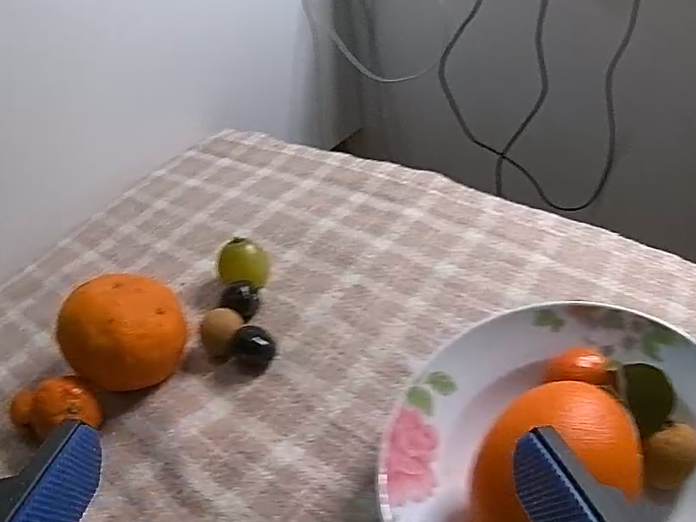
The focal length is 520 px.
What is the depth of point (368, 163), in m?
0.43
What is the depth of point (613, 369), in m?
0.19
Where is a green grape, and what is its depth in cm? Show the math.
Location: (245, 261)
Endpoints: (218, 258), (269, 265)
Size in pixels = √((269 − 218)² + (265 − 258)²) = 51 px
Real size ≈ 3.3 cm
Depth = focal length × real size ÷ size in pixels = 520 × 3.3 ÷ 51 = 33.6 cm
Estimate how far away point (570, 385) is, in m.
0.17
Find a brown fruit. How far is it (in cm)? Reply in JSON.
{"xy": [671, 451], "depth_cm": 17.0}
